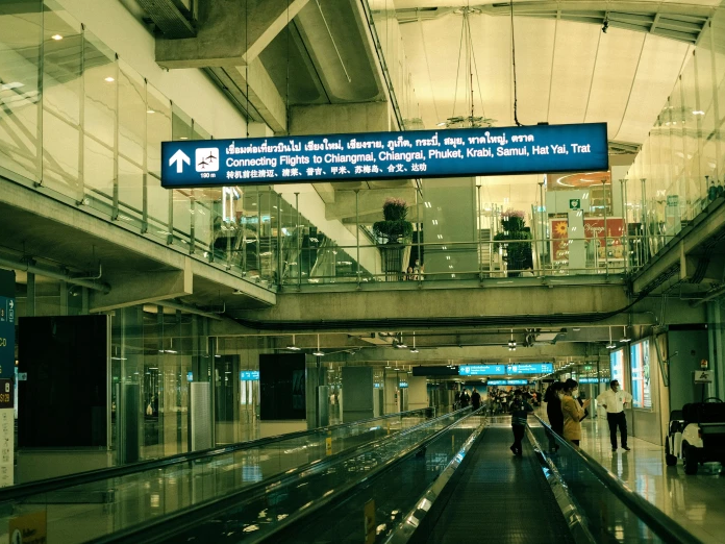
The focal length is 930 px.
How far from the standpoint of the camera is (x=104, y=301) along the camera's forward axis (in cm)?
1803

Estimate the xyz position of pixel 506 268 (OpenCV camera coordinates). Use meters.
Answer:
(3.82, -0.10, 24.80)

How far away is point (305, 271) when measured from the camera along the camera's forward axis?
1005 inches

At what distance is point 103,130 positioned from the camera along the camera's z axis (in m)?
14.0

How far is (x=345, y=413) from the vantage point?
54647 mm

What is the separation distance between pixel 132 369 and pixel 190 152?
784cm

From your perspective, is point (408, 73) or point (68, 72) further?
point (408, 73)

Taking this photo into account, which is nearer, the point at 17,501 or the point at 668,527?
the point at 668,527

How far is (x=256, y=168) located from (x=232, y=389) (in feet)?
58.4

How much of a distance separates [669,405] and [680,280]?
7428 mm

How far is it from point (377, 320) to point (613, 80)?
23838 millimetres

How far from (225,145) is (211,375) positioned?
15291mm

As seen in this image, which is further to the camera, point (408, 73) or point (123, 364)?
point (408, 73)

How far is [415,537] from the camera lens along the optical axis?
9.84 metres

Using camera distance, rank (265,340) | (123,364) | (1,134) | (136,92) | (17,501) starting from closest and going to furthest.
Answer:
(17,501) → (1,134) → (136,92) → (123,364) → (265,340)

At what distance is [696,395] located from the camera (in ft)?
76.2

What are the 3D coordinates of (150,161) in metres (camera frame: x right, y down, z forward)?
(-3.59, -1.88, 15.79)

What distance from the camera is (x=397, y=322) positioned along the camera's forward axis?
2539 centimetres

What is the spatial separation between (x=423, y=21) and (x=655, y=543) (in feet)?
114

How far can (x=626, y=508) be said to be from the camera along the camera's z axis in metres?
6.37

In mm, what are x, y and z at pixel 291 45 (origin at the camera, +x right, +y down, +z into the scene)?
(-1922, -6099, 25128)

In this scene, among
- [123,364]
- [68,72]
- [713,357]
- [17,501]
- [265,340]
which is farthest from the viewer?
[265,340]

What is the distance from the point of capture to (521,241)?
24.8m
